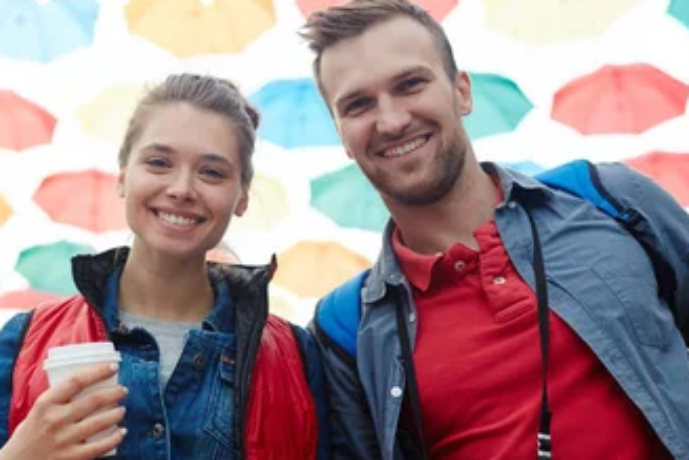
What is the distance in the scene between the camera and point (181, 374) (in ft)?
6.87

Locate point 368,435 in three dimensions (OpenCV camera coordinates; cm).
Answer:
(5, 45, 224)

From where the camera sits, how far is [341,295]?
2525 mm

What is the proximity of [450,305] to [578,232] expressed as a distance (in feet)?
1.06

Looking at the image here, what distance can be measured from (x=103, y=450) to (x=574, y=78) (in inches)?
388

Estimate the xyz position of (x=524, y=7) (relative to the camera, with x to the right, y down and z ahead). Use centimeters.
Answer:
(173, -216, 969)

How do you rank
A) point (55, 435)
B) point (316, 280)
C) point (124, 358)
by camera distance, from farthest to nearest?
point (316, 280) > point (124, 358) > point (55, 435)

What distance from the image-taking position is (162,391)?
2068 millimetres

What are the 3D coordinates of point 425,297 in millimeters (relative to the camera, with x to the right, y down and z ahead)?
(182, 152, 2312)

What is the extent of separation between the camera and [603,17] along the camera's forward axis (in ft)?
31.9

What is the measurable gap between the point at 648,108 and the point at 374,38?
9.18m

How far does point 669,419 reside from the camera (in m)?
2.00

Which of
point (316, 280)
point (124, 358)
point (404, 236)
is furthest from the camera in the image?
point (316, 280)

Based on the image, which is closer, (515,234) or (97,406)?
(97,406)

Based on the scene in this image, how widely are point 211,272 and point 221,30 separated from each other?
7.51 meters

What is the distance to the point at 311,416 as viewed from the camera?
220 centimetres

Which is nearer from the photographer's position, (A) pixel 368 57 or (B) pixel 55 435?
(B) pixel 55 435

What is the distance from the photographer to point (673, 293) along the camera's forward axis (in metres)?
2.24

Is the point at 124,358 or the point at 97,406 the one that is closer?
the point at 97,406

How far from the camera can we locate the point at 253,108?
251cm

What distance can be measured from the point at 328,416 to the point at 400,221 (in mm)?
498

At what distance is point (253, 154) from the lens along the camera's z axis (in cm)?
240

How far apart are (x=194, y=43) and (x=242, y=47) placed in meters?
0.49
